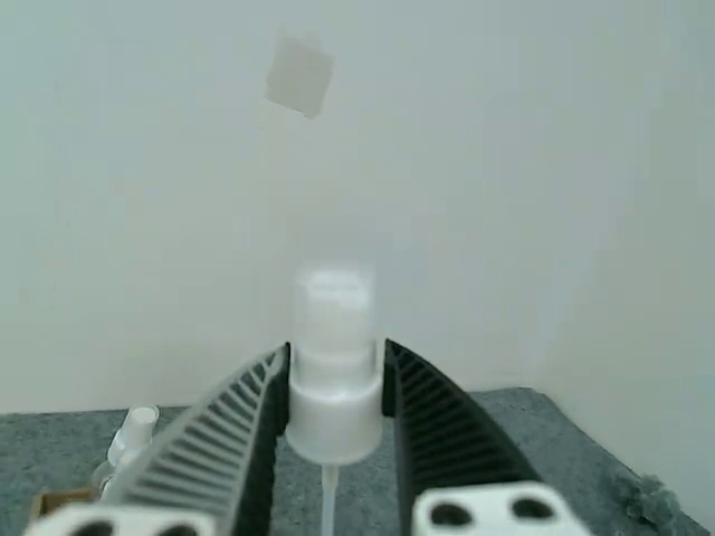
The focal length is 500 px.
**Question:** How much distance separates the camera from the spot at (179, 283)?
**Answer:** 0.509 m

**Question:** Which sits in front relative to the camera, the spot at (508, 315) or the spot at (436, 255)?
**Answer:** The spot at (436, 255)

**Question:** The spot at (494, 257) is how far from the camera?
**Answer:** 0.666 m

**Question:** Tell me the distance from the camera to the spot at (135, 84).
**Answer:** 0.411 m

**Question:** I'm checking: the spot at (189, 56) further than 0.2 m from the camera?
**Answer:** Yes

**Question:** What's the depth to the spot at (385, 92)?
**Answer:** 0.498 m

